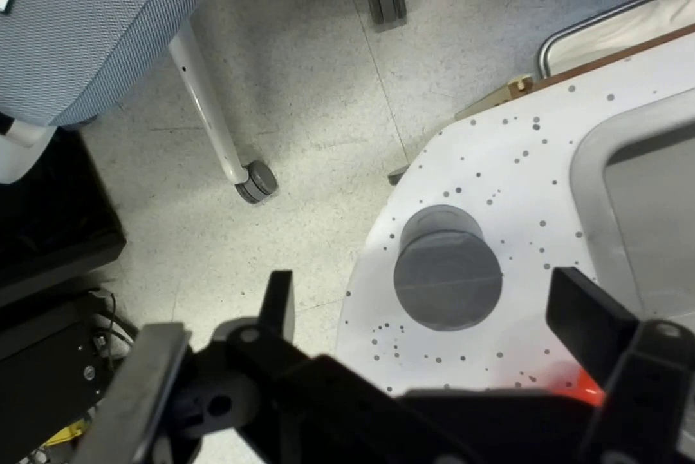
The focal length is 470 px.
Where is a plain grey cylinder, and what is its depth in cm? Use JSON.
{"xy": [448, 271], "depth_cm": 18.5}
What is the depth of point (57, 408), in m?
0.809
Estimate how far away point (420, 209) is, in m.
0.247
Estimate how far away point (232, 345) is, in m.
0.109
